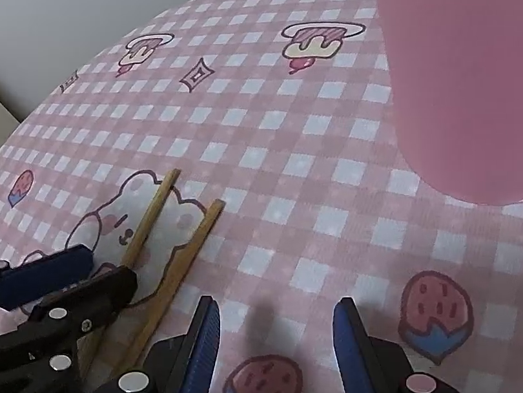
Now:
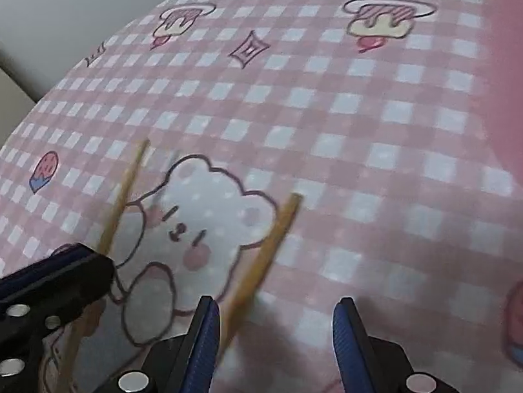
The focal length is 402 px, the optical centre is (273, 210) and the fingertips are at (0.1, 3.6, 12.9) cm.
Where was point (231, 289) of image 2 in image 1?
[163, 283]
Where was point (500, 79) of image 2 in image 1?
[393, 87]
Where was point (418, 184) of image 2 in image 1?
[328, 188]
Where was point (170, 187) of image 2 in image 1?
[122, 198]
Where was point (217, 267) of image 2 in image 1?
[154, 266]
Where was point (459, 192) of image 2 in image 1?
[365, 193]
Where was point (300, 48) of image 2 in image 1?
[240, 72]
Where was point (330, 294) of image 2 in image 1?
[245, 286]
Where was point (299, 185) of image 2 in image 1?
[225, 193]
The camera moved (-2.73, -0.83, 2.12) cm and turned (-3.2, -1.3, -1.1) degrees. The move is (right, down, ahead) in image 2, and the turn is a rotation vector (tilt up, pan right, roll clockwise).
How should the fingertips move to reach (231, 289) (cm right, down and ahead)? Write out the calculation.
In image 1: (163, 283)
Lens distortion: small
With the camera's turn undone = (163, 283) rotated by (3.2, 1.3, 1.1) degrees = (172, 258)
Disparity in x = 172 - 231 = -59 px
Pixels from centre = 172 - 273 = -101 px
Depth = (focal length · move right - pixels from centre · move ahead) / disparity = (402 · (-2.73) - (-101) · 2.12) / (-59) = (-1097.46 - (-214.12)) / (-59) = -883.34 / (-59) = 15.0 cm
Right of the camera = (x - centre x) · depth / focal length = (231 - 273) · 15.0 / 402 = -1.6 cm
Down from the camera = (y - centre y) · depth / focal length = (289 - 210) · 15.0 / 402 = 2.9 cm
From the fingertips = (right, down, depth) - fingertips = (-1.6, 2.9, 15.0) - (0.1, 3.6, 12.9) = (-1.7, -0.7, 2.1) cm
Between the fingers? no
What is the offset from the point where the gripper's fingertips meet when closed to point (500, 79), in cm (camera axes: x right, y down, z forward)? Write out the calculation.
In image 1: (393, 87)
Lens distortion: too large to triangulate
Estimated depth ≈ 11.6 cm
Right of the camera ≈ 7.7 cm
Down from the camera ≈ -4.5 cm
From the fingertips = (right, down, depth) - fingertips = (7.7, -4.5, 11.6) - (0.1, 3.6, 12.9) = (7.6, -8.1, -1.3) cm
Between the fingers? no
